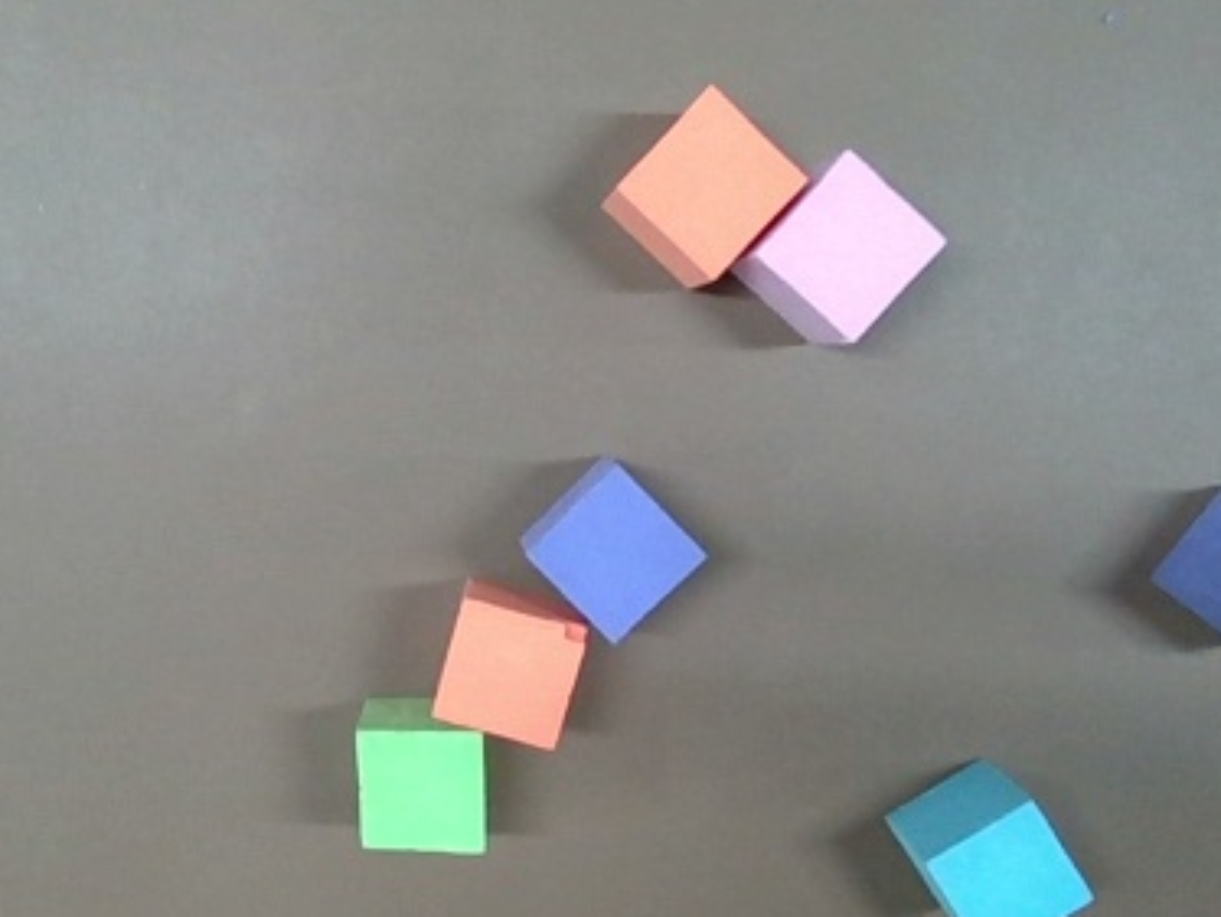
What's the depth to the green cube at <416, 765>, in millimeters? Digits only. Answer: 601
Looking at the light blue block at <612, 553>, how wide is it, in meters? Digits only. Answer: 0.064
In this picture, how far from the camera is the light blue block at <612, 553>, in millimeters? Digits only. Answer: 575
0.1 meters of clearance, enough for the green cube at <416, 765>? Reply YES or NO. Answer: YES.
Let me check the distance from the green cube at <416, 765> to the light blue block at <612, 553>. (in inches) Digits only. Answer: 5.4
